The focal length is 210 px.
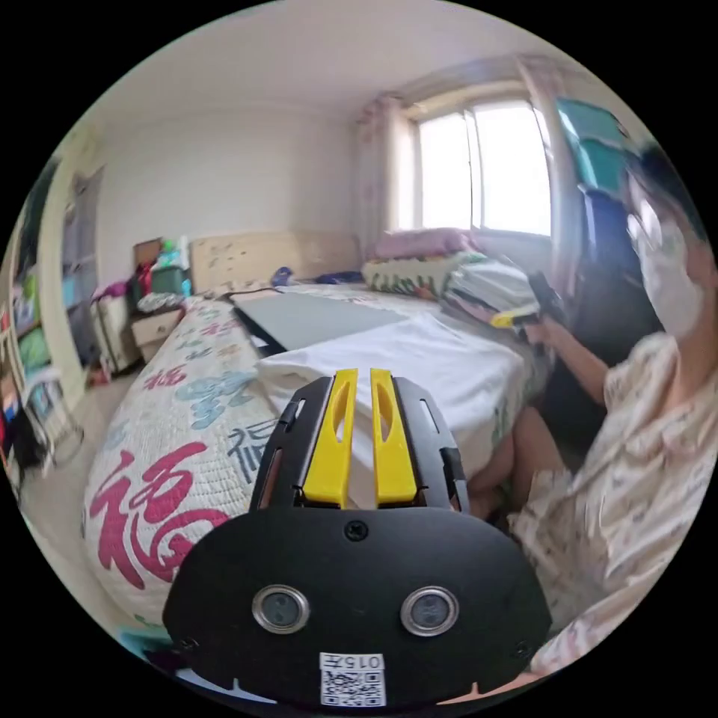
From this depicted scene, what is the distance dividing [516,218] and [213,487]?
2.634 m

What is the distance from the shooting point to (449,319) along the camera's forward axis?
971 millimetres

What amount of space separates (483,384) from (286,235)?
2997 millimetres

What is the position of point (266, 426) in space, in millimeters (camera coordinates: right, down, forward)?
(-175, 108, 346)

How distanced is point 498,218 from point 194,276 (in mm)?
3456

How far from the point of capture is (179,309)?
151.0cm

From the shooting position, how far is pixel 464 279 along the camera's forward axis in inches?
36.41

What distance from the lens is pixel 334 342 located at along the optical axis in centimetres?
59.8

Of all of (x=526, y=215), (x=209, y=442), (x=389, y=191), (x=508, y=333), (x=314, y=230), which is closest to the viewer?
(x=209, y=442)

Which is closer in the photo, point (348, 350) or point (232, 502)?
point (232, 502)

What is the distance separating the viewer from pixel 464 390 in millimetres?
383

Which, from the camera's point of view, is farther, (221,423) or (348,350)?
(348,350)

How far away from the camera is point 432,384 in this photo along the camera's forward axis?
403 millimetres

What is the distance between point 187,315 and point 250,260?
53.99 inches

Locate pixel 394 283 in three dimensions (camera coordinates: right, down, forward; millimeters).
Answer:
(265, -712, 1723)

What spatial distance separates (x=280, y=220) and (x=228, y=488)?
3127mm

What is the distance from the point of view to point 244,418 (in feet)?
1.171

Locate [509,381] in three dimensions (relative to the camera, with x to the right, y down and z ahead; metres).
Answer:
(0.383, 0.038, 0.473)

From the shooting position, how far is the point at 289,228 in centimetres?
241.9

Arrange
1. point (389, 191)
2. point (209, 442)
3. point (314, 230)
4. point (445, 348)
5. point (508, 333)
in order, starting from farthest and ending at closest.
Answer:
1. point (314, 230)
2. point (389, 191)
3. point (508, 333)
4. point (445, 348)
5. point (209, 442)

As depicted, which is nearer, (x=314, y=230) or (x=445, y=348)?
(x=445, y=348)

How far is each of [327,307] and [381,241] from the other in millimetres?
1396

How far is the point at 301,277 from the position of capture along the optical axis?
2.694m
